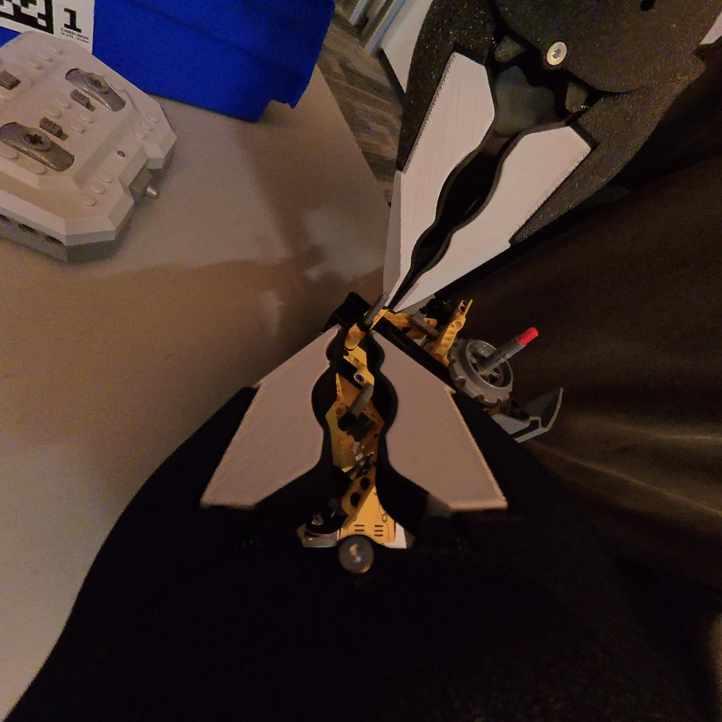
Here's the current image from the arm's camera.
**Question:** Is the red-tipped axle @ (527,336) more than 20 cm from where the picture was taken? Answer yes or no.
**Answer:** no

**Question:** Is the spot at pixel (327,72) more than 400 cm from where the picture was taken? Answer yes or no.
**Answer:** no

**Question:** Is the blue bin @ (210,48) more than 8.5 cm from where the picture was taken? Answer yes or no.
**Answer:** yes

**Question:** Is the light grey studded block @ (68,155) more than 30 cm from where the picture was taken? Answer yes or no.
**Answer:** no

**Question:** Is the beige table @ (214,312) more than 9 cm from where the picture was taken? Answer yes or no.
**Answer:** yes

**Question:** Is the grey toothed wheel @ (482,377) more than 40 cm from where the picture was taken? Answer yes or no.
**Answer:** no

